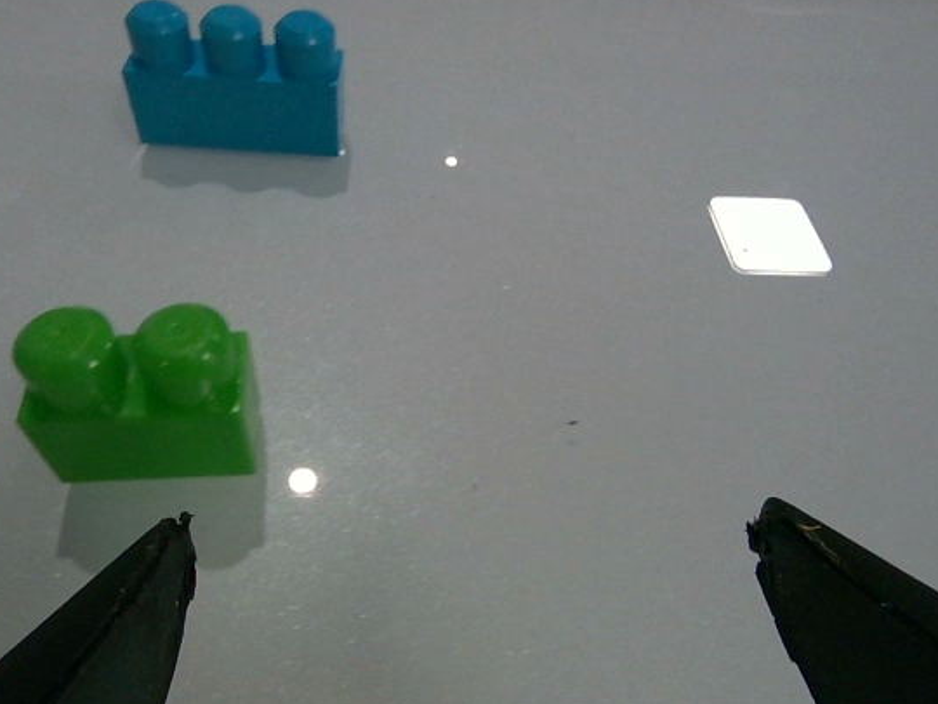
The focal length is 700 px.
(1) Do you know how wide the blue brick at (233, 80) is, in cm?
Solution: About 6.4 cm.
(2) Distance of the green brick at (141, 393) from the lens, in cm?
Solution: It's about 19.8 cm away.
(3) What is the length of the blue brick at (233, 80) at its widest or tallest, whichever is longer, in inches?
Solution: Somewhere around 3.7 in.
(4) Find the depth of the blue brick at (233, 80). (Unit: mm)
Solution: Maybe 306 mm.
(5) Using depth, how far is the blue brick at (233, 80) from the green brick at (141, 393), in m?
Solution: 0.171 m or so.
